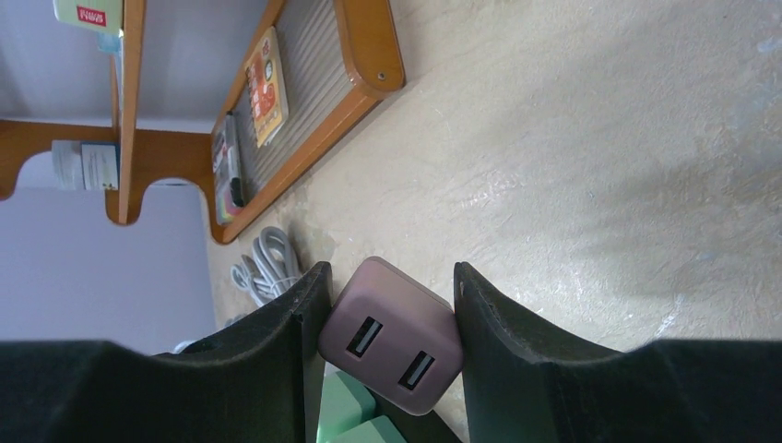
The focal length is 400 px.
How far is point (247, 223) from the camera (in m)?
0.54
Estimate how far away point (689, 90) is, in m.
0.14
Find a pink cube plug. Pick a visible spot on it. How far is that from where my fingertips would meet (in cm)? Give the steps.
Where the fingertips would meet: at (394, 269), depth ~ 15.0 cm
Pink cube plug: at (392, 346), depth ~ 11.6 cm
Forward = object depth - fingertip depth = 11.6 - 15.0 = -3.4 cm
Right of the fingertips ~ 0.0 cm
Down from the fingertips ~ 1.9 cm
Straight-line distance = sqrt(forward**2 + right**2 + down**2) = sqrt((-3.4)**2 + 0.0**2 + 1.9**2) = 3.9 cm
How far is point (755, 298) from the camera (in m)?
0.14
